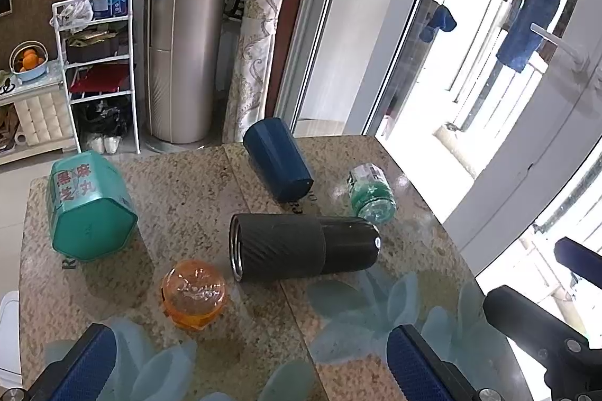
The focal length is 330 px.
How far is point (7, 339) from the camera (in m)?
0.61
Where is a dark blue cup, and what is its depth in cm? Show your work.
Pixel: (276, 160)
Opposite edges: (255, 171), (299, 150)
Apparent size = √((299 - 255)² + (171 - 150)²) = 49 px
Actual size ≈ 7.1 cm
Distance = focal length × actual size / apparent size = 330 × 7.1 / 49 = 47.8 cm
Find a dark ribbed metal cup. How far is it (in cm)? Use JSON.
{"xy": [267, 246], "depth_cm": 33.4}
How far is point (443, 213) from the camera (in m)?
1.74
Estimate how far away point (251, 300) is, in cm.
37.5
